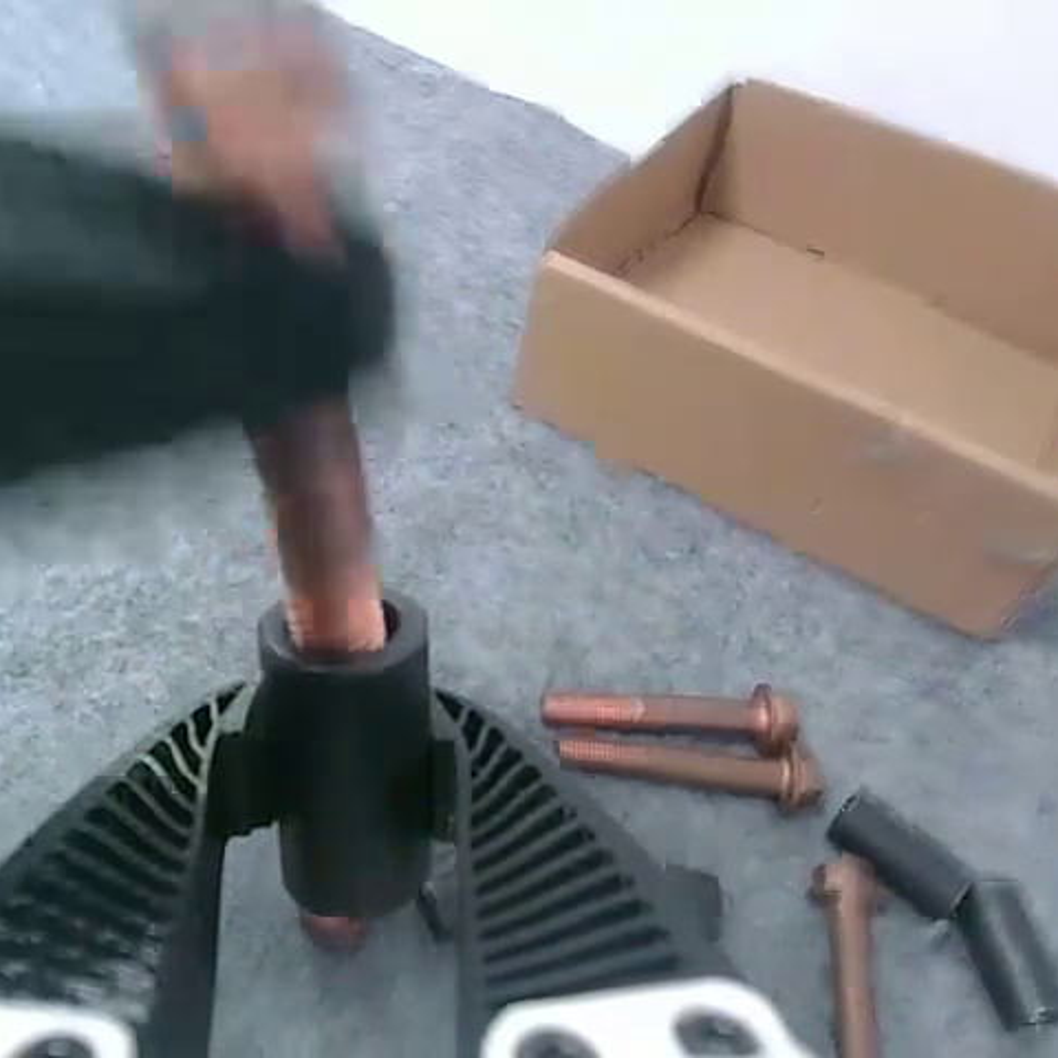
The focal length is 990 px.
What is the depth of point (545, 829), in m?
0.102
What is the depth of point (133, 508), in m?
0.349
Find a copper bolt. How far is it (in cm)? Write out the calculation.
Pixel: (768, 717)
Edges: (587, 694), (798, 724)
Apparent size = √((798 − 587)² + (724 − 694)²) = 213 px
True size ≈ 6.2 cm
Depth = focal length × true size ÷ apparent size = 990 × 6.2 ÷ 213 = 28.8 cm
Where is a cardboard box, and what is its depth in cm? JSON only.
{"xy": [812, 318], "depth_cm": 44.0}
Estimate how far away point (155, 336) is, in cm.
7.9
